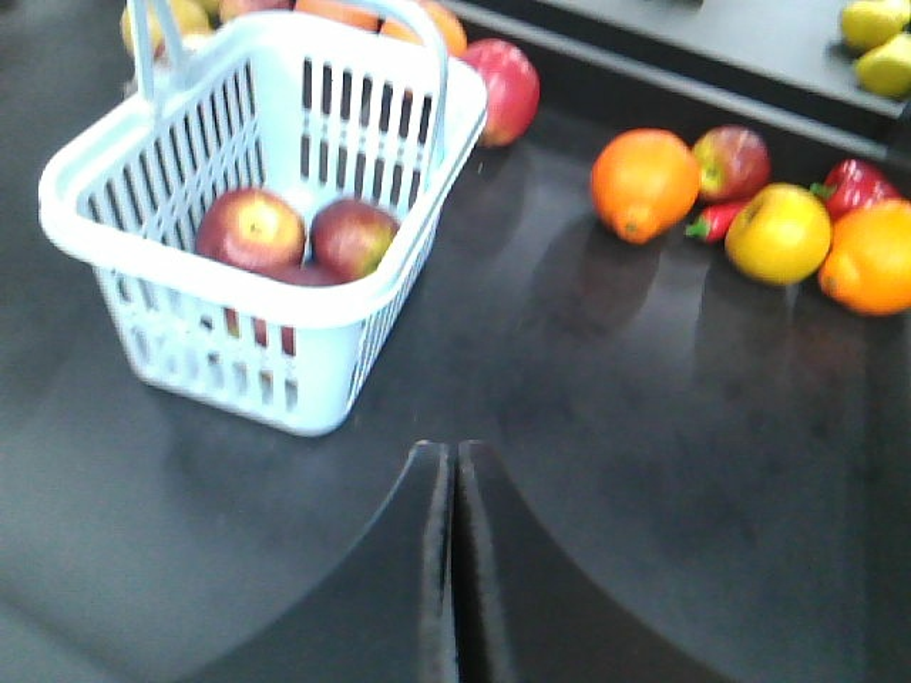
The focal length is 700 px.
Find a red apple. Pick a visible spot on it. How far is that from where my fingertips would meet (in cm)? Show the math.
Where the fingertips would meet: pixel (458, 495), depth ~ 12.0 cm
Red apple: pixel (504, 67), depth ~ 67.8 cm
Ahead = object depth - fingertip depth = 67.8 - 12.0 = 55.8 cm
Right of the fingertips ~ 4.4 cm
Down from the fingertips ~ -27.2 cm
Total distance = sqrt(ahead**2 + right**2 + down**2) = sqrt(55.8**2 + 4.4**2 + (-27.2)**2) = 62.2 cm
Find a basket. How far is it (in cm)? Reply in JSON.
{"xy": [315, 110], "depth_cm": 56.4}
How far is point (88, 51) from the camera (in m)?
0.74
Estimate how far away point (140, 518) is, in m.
0.41
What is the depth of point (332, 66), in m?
0.54
